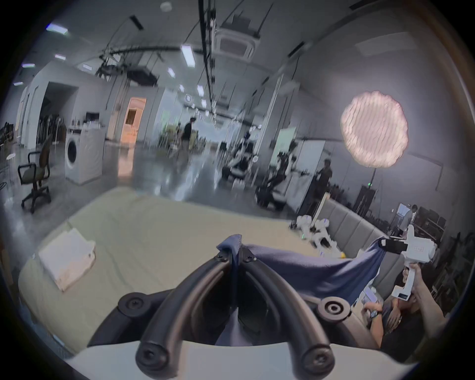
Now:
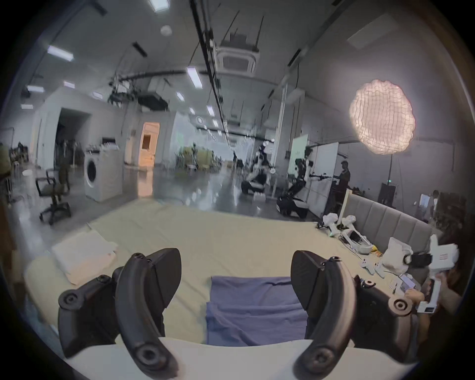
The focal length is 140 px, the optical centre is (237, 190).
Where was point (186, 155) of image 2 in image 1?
[170, 134]
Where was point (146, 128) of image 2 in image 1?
[132, 102]
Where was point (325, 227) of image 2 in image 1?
[298, 229]
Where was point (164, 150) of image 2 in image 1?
[148, 126]
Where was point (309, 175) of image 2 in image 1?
[291, 170]
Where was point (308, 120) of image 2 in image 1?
[299, 113]
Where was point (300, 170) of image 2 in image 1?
[282, 164]
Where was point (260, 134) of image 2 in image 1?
[248, 119]
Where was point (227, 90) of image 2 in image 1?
[220, 71]
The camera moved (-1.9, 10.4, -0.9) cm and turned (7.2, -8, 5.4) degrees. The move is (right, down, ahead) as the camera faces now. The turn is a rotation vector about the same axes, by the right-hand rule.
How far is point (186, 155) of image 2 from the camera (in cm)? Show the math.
In image 1: (170, 134)
Lens distortion: too large to triangulate
Estimated depth ≈ 689.7 cm
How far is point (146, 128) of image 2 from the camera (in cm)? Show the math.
In image 1: (132, 102)
Lens distortion: too large to triangulate
Estimated depth ≈ 602.4 cm
